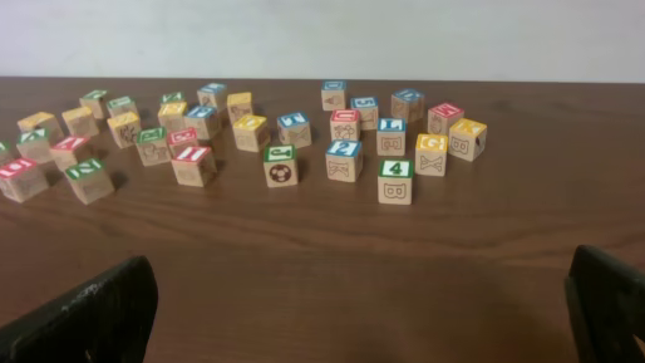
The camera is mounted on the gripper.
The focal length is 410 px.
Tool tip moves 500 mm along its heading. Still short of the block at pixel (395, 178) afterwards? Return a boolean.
false
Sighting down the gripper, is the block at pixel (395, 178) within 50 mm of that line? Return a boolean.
false
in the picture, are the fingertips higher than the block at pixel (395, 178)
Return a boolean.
false
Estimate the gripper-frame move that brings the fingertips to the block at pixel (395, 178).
right by 36 mm, down by 109 mm, forward by 244 mm
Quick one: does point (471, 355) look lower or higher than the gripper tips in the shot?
lower
